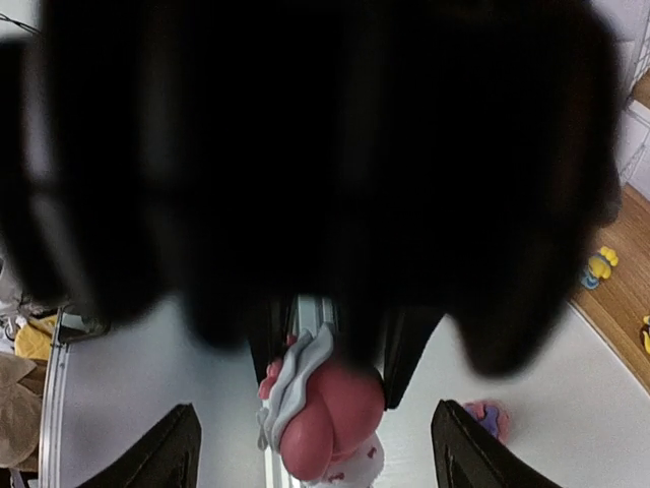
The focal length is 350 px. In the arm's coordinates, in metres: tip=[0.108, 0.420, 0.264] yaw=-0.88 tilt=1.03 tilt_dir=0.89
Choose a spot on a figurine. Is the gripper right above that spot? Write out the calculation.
Figurine: at (319, 417)
Where the gripper would land: (315, 422)
Offset right in the picture ≈ 0.003 m
Offset up in the picture ≈ 0.002 m
Picture right, in the arm's axes = (cos(yaw), sin(yaw)) = (cos(-0.88), sin(-0.88)) = (0.637, -0.771)
Picture up, in the arm's axes = (-sin(yaw), cos(yaw)) = (0.771, 0.637)
Move = offset right * picture right + offset up * picture up = 0.003 * (0.637, -0.771) + 0.002 * (0.771, 0.637) = (0.003, -0.001) m
New position = tip + move = (0.108, 0.420) + (0.003, -0.001) = (0.111, 0.419) m
Distance to move = sqrt(0.003^2 + (-0.001)^2) = 0.003 m
Lined up (within 0.02 m)? 0.003 < 0.02, so yes
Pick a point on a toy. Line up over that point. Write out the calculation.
Toy: at (599, 266)
Where the gripper would land: (315, 422)
Offset right in the picture ≈ 0.219 m
Offset up in the picture ≈ 0.108 m
Picture right, in the arm's axes = (cos(yaw), sin(yaw)) = (cos(-0.88), sin(-0.88)) = (0.637, -0.771)
Picture up, in the arm's axes = (-sin(yaw), cos(yaw)) = (0.771, 0.637)
Move = offset right * picture right + offset up * picture up = 0.219 * (0.637, -0.771) + 0.108 * (0.771, 0.637) = (0.223, -0.100) m
New position = tip + move = (0.108, 0.420) + (0.223, -0.100) = (0.331, 0.320) m
Distance to move = sqrt(0.223^2 + (-0.100)^2) = 0.244 m
Lined up to begin with (within 0.02 m)? 0.244 >= 0.02, so no
